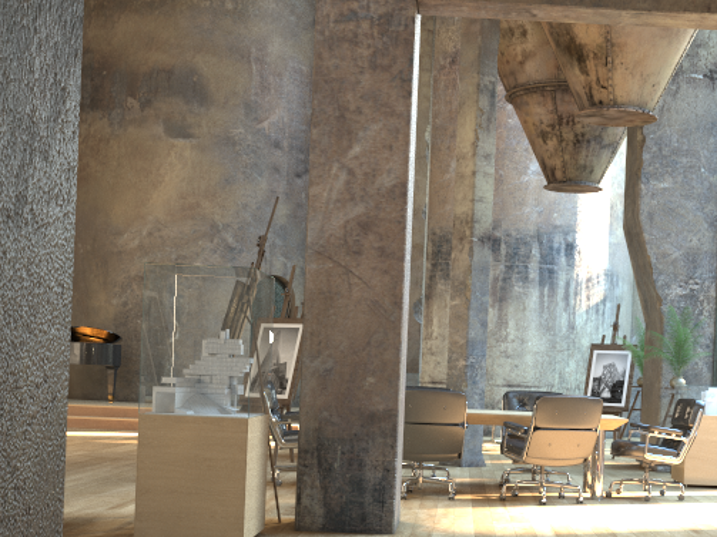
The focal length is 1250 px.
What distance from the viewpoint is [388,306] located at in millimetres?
7799

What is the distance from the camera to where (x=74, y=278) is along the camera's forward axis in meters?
22.3

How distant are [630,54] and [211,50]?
1121 centimetres

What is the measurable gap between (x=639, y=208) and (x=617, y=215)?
8092 mm

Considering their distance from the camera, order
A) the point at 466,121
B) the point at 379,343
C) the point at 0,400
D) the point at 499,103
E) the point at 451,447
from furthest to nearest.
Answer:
the point at 499,103
the point at 466,121
the point at 451,447
the point at 379,343
the point at 0,400

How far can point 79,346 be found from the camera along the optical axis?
20144 mm

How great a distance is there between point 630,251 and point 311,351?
326 inches

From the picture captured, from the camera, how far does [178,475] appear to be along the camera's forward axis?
6892 mm

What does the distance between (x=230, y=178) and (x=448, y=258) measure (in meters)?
3.93

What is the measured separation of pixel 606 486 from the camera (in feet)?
38.4

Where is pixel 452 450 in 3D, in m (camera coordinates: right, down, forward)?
(0.75, 1.45, 9.90)

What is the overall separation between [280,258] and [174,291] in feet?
67.9

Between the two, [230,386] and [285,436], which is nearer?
[285,436]

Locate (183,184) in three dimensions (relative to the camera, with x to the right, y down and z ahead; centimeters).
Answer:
(-290, -138, 2172)

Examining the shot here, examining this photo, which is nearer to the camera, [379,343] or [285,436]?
[379,343]

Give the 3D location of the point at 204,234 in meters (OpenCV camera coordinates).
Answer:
(-2.56, -0.55, 21.69)

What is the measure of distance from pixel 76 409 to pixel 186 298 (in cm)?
2700

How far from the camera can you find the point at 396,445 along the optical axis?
773 cm

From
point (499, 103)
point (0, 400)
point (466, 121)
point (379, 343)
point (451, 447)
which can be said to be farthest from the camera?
point (499, 103)

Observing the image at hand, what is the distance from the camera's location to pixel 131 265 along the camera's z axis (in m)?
21.7

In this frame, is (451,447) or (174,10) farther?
(174,10)

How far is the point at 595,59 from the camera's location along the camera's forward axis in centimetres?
1216

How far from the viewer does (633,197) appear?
1458 centimetres
